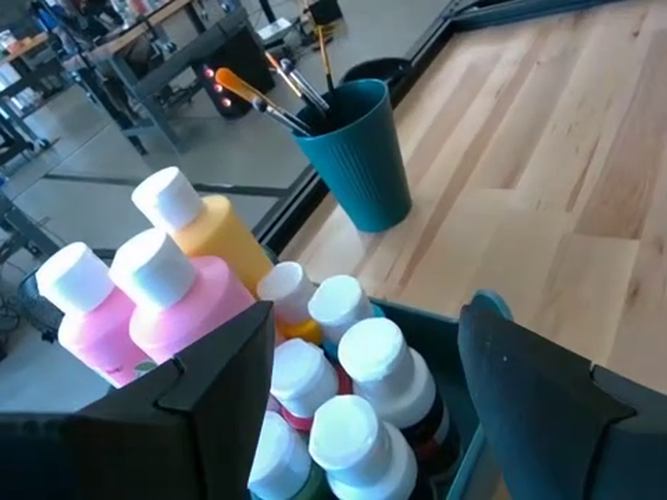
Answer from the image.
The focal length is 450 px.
Suppose a cable pulls the pink bottle at (188, 292) and the teal cup at (355, 153) toward the lens at the same speed. Does the pink bottle at (188, 292) arrive first? Answer: Yes
Suppose the teal cup at (355, 153) was accidentally set down in the pink bottle at (188, 292)'s spot. To return it, should it go right or left in this view? Answer: Right
If a sensor reports each object's distance from the lens in meters, which reading would be lower, the pink bottle at (188, 292) or the teal cup at (355, 153)? Answer: The pink bottle
From the camera's perspective, is 'to the left of the white-capped small paint bottle at (360, 450)' a wrong description of where the pink bottle at (188, 292) is? Answer: No
